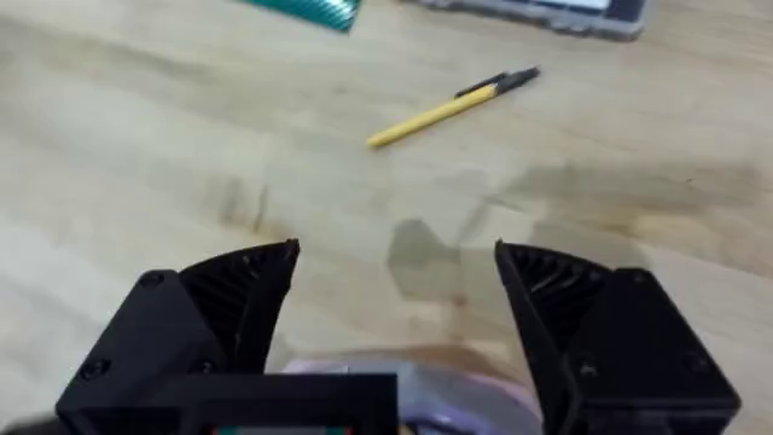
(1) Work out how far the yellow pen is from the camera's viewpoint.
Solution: roughly 34.6 centimetres
